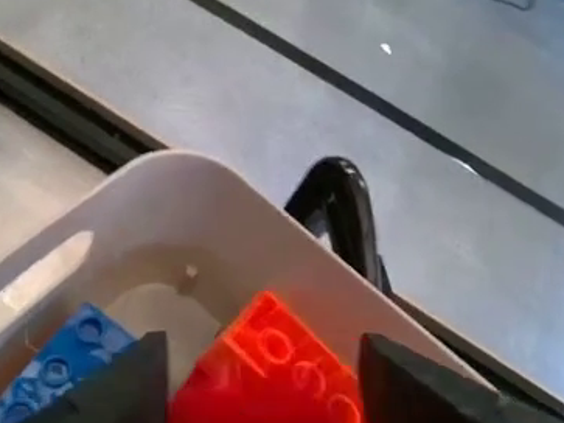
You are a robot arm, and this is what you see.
Where does the red block @ 264,400 sit relative to the end effector, in its frame, along all three axes in cm?
right by 0.6 cm, down by 4.0 cm, forward by 4.2 cm
